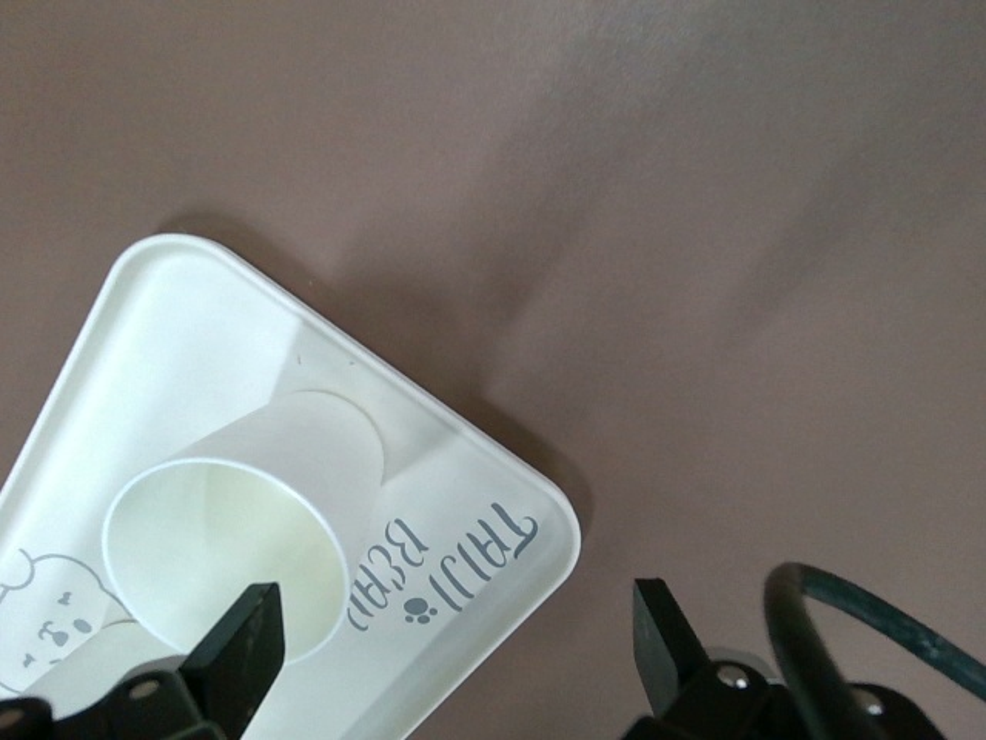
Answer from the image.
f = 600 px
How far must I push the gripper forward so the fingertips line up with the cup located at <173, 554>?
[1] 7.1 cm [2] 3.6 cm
[2]
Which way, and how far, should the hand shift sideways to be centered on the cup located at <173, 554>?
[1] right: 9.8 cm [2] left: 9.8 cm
[2]
